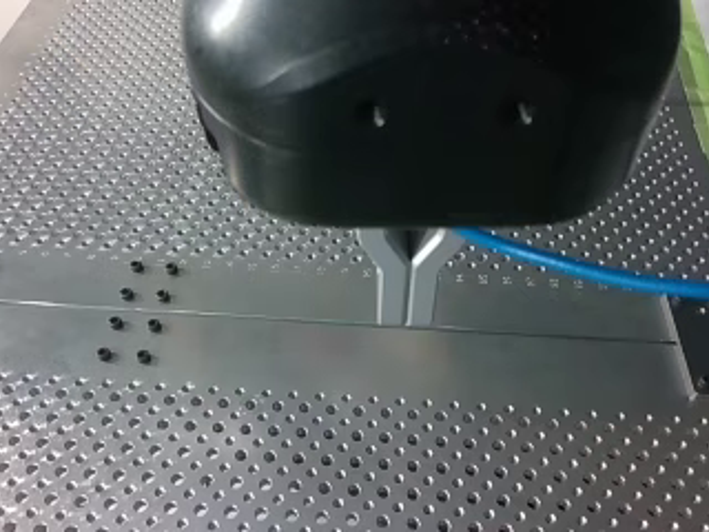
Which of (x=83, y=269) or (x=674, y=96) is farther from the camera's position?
(x=674, y=96)

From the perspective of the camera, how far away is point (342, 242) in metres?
0.602

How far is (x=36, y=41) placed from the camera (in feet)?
2.658

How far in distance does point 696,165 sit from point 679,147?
2.8 cm

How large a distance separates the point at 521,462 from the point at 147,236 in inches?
14.57

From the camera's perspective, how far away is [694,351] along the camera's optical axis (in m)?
0.525

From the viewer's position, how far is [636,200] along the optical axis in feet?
2.104

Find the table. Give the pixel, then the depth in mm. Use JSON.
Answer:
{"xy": [209, 442], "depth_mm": 471}

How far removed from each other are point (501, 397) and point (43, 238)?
16.42 inches

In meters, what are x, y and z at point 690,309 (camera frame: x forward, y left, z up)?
(0.553, -0.274, -0.035)

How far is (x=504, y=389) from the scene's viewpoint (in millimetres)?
505

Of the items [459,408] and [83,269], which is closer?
[459,408]

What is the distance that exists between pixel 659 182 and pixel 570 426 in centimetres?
29.8

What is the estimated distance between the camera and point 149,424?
0.480 meters

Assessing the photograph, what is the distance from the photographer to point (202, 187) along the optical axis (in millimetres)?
647

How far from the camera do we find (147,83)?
2.484ft

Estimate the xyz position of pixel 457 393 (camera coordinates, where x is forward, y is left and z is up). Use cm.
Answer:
(50.2, -7.7, -9.6)

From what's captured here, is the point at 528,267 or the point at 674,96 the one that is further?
the point at 674,96
